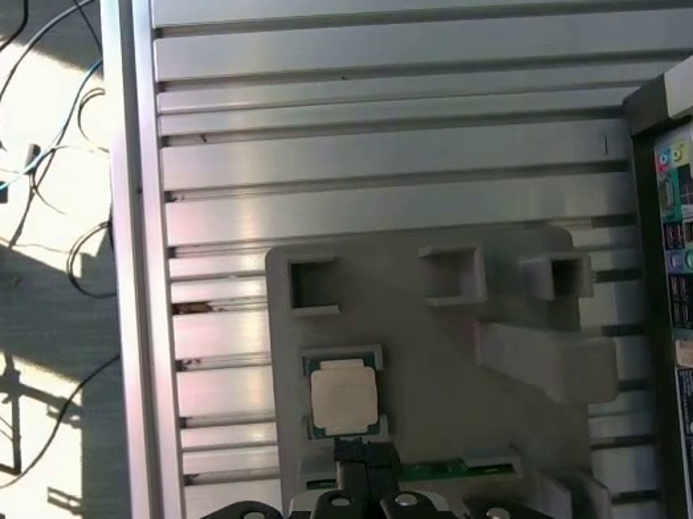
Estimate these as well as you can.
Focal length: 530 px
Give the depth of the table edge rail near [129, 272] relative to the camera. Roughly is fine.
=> 36 cm
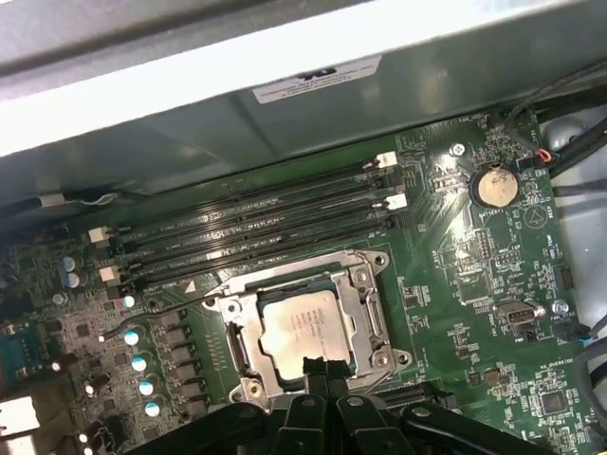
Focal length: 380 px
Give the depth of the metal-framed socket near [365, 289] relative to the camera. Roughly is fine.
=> 20 cm
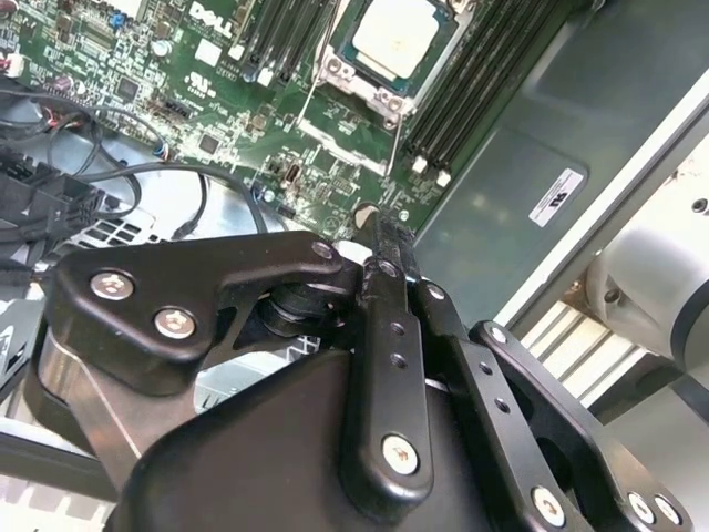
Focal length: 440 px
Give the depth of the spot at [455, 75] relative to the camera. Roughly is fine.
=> 29 cm
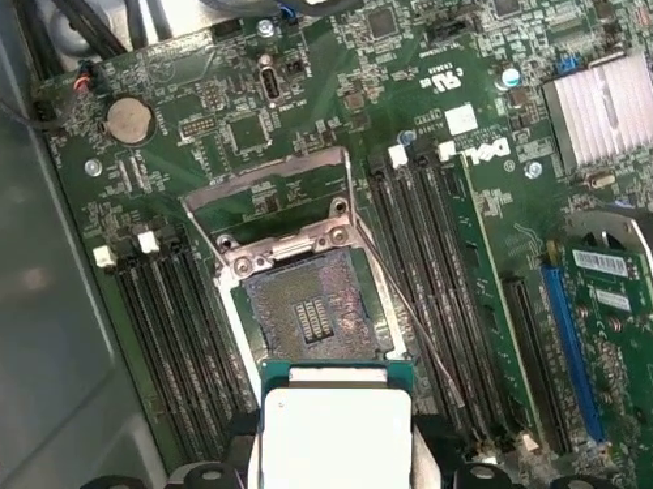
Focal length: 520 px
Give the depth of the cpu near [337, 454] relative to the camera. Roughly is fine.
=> 14 cm
